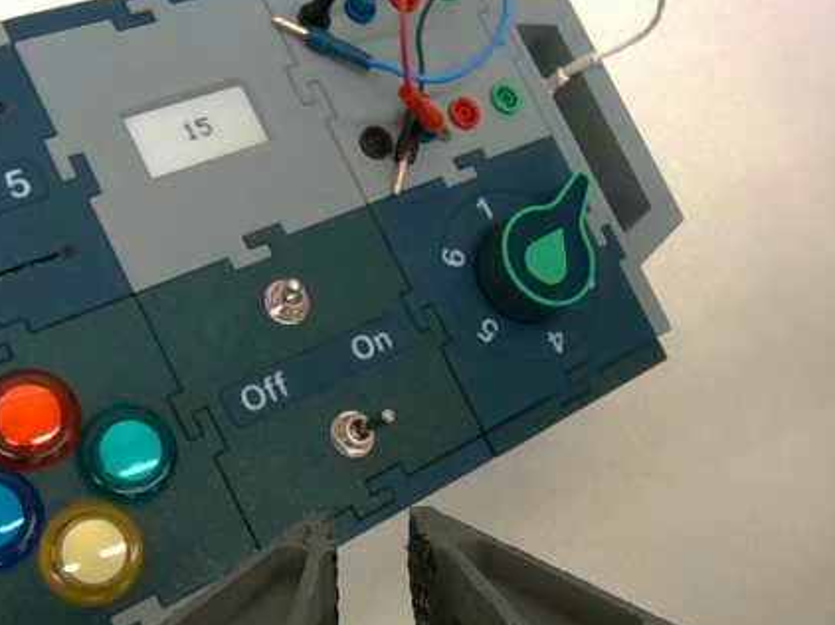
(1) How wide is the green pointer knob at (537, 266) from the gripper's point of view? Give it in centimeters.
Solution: 5
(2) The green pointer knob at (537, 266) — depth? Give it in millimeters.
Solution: 330
